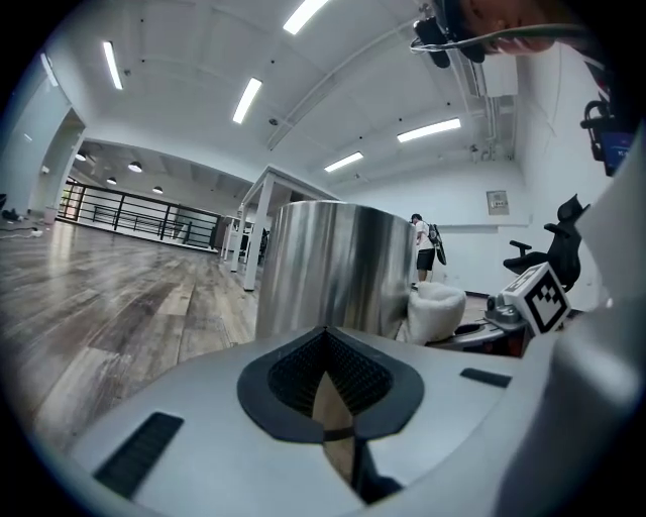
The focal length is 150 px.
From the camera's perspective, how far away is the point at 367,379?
0.066 meters

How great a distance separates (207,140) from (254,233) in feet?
14.235

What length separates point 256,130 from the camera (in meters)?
3.279

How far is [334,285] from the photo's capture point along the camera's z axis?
5.62 inches

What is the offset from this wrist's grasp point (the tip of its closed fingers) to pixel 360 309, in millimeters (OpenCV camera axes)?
(29, -1, 32)

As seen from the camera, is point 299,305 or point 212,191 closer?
point 299,305

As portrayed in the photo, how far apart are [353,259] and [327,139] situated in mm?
4523

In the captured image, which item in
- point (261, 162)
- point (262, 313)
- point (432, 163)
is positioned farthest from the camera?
point (261, 162)

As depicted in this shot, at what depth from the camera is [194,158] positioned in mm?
2716

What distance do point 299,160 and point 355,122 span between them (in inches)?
88.70

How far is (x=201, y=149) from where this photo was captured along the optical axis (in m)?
2.780

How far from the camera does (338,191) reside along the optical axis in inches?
216.46

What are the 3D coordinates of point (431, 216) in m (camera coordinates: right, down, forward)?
(2.590, -0.946, 3.144)

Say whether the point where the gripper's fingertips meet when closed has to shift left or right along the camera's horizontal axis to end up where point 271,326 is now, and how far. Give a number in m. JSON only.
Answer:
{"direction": "left", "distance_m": 0.069}

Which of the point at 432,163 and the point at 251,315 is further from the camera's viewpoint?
the point at 432,163

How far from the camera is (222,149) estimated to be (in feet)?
10.273

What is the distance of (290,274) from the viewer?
15.6 cm

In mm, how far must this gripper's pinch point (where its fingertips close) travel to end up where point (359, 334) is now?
22

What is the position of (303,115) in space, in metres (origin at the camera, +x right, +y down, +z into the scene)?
(-0.437, -3.119, 2.661)

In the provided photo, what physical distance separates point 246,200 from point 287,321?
1555 millimetres

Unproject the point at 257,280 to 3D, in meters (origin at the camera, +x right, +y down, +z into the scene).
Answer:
(-0.562, 0.209, 1.250)

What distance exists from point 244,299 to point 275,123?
341.5cm

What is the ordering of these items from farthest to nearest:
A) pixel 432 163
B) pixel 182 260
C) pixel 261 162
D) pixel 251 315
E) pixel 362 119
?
pixel 261 162 > pixel 432 163 > pixel 362 119 > pixel 182 260 > pixel 251 315

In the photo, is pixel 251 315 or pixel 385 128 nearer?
pixel 251 315

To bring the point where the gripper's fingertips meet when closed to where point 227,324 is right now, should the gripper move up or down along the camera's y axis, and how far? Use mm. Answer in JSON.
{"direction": "down", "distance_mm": 155}

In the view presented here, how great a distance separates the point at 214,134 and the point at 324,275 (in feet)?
16.760

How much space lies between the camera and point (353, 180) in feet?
15.900
